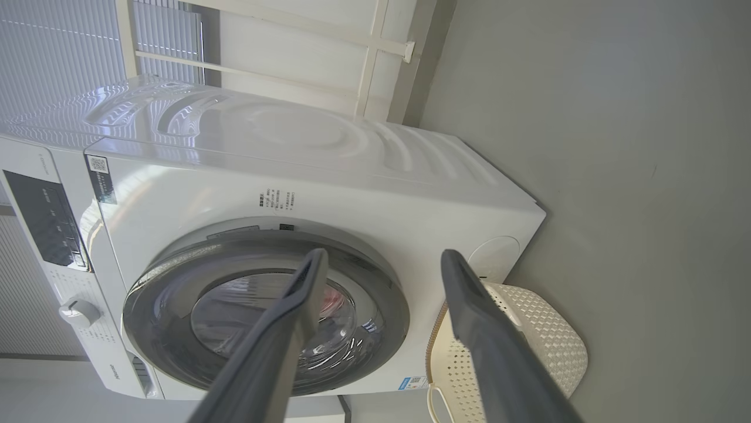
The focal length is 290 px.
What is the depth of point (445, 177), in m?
0.496
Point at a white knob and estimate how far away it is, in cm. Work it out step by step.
Position in the image: (79, 313)
Edge pixels: (67, 301), (91, 324)
Size in pixels = √((91 - 67)² + (324 - 301)²) = 33 px
Physical size ≈ 5.0 cm
Depth = focal length × physical size / size in pixels = 290 × 5.0 / 33 = 43.9 cm
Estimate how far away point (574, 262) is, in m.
0.442
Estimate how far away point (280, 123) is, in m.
0.509
